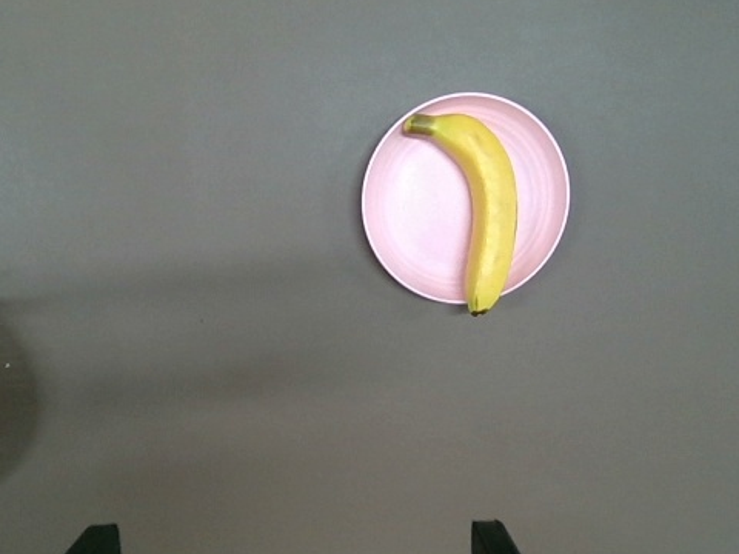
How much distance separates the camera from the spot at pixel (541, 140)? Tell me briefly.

The camera is 23.0 inches from the spot at pixel (541, 140).

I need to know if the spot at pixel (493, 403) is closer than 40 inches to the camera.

Yes

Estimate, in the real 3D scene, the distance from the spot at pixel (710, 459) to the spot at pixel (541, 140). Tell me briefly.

15.6 inches

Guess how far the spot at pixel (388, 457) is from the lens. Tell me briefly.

Maybe 25.2 inches.

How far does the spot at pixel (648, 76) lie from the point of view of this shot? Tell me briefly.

Maybe 23.1 inches.

